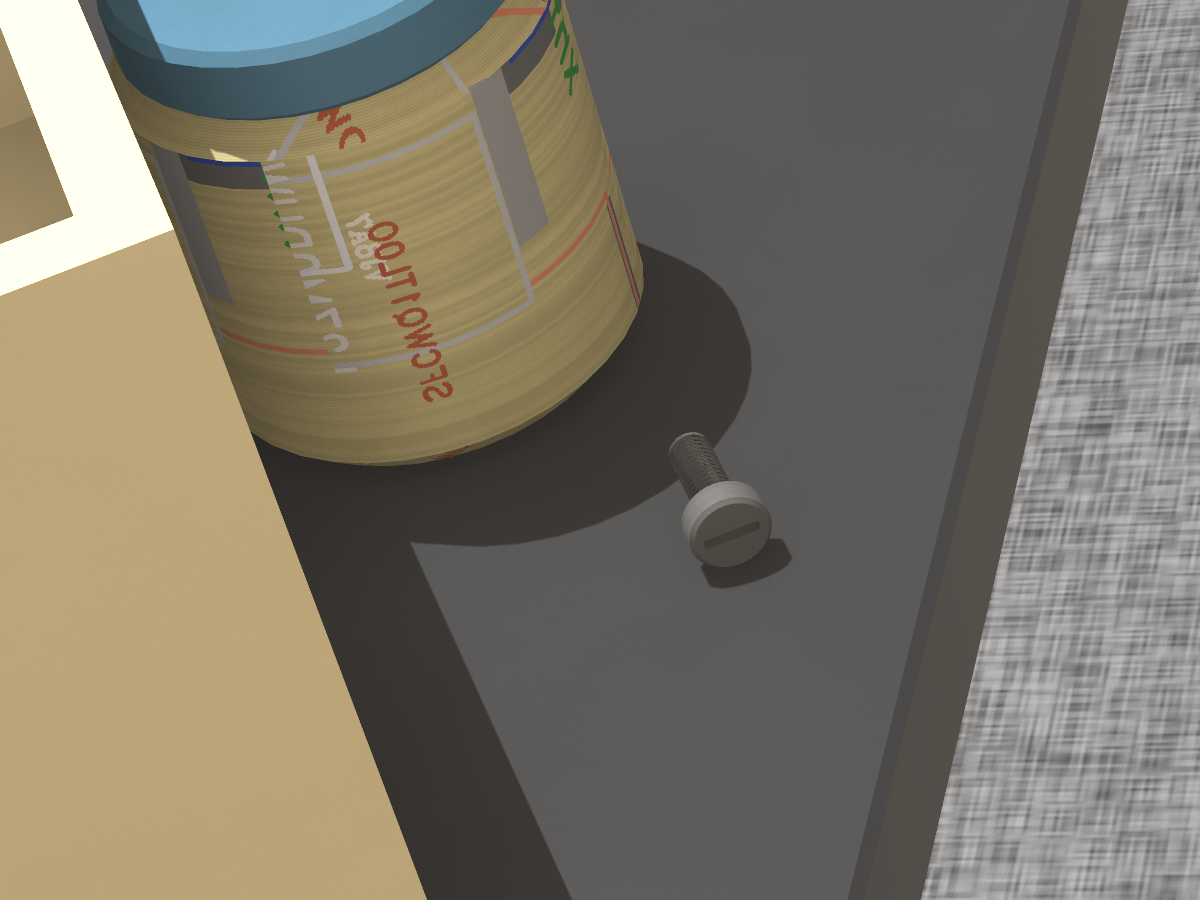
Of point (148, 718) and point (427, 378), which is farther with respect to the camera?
point (427, 378)

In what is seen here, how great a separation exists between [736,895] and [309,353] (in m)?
0.15

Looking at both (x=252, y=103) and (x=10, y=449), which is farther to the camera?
(x=252, y=103)

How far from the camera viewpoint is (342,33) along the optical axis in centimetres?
77.8

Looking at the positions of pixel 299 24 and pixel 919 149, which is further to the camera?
pixel 919 149

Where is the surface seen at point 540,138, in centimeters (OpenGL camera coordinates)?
(-1.1, 5.6, -80.7)

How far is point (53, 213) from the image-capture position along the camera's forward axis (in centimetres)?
92.7

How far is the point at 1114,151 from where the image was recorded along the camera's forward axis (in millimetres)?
1963

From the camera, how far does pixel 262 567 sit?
0.55m

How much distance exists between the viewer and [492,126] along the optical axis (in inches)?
31.36

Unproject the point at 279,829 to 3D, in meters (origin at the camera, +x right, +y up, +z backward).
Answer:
(-0.041, -0.048, -0.574)

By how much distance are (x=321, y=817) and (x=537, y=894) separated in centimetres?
17.1

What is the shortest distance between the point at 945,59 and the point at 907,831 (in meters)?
0.20

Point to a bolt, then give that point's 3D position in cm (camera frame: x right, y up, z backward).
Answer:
[717, 506], at (2.1, -1.0, -78.4)

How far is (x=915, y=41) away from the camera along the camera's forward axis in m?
0.91

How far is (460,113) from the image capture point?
79.1cm

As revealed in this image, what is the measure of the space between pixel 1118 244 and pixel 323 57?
1.17 metres

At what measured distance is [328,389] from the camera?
2.698ft
